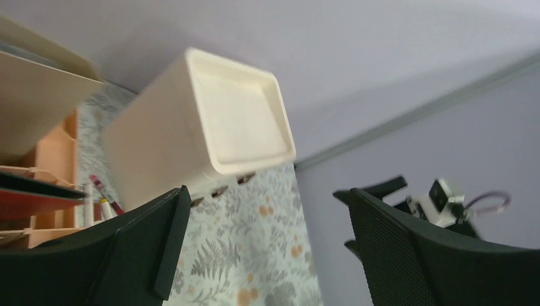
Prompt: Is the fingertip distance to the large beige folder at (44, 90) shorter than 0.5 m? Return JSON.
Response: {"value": true}

